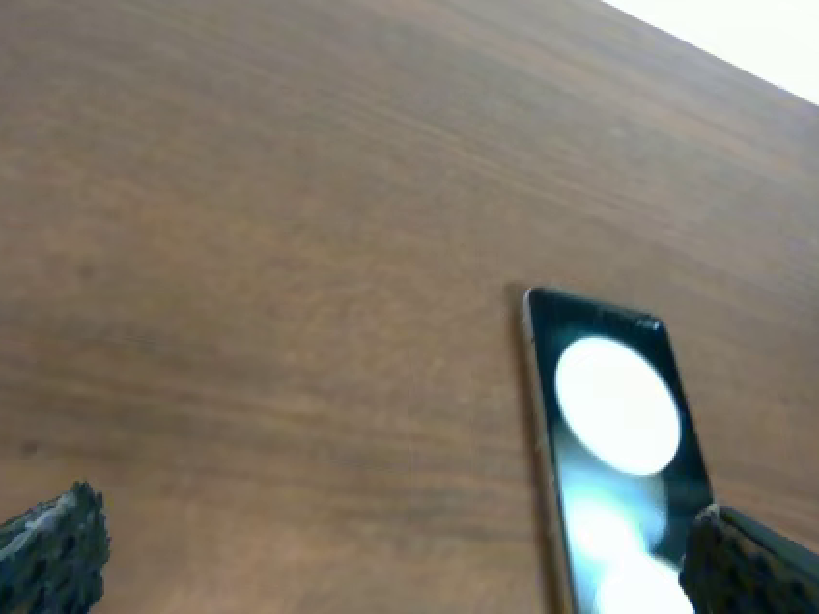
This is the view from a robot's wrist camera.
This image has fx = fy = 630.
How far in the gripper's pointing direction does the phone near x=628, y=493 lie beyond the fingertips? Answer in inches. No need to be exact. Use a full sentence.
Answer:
Moving straight along its axis, the tool tip reaches the level of the phone near x=628, y=493 after 4 in.
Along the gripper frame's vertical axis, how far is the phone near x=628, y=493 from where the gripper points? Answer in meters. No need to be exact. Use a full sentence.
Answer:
For the arm to point straight at the phone near x=628, y=493, its up/down shift in the tool frame is 0.08 m down.
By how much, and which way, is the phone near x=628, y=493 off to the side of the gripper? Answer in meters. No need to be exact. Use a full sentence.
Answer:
The arm's lateral step to align the jaws with the phone near x=628, y=493 is 0.08 m right.
